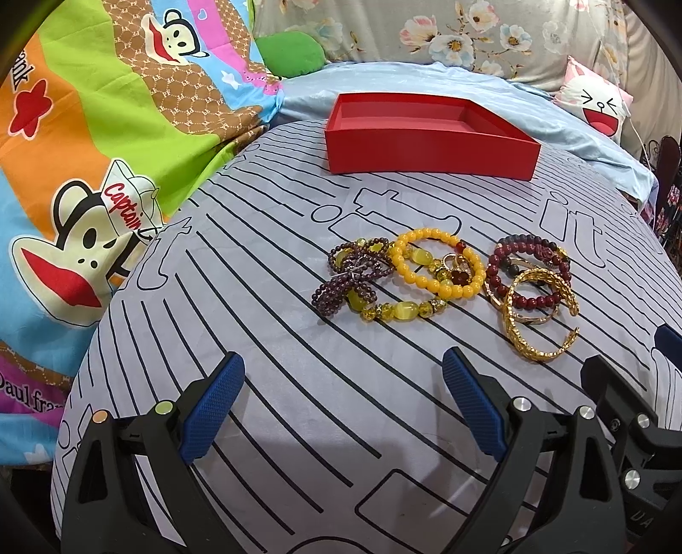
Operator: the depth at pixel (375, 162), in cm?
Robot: 25 cm
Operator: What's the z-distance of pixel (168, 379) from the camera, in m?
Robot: 0.12 m
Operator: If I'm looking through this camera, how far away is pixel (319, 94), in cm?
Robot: 46 cm
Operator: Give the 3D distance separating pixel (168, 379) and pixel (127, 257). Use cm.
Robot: 22 cm
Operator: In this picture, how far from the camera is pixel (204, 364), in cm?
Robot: 13 cm
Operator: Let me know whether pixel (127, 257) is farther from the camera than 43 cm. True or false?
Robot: false
